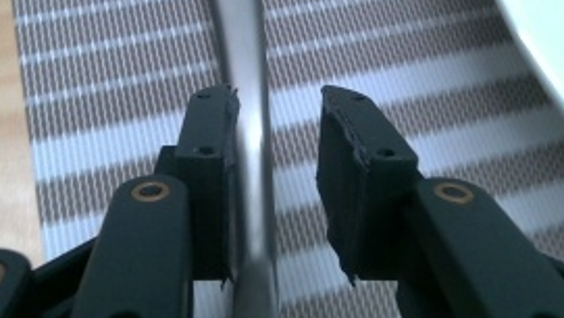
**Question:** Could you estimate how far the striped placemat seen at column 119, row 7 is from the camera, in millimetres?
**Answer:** 131 mm.

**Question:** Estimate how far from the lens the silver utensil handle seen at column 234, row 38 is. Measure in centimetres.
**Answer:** 12.9 cm.

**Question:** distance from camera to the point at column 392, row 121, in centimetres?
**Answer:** 13.6 cm.

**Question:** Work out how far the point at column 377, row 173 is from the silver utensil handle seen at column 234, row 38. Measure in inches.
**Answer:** 2.8 in.

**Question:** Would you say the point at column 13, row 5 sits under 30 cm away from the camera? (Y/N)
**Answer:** Y.

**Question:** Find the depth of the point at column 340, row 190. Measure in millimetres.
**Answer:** 89 mm.

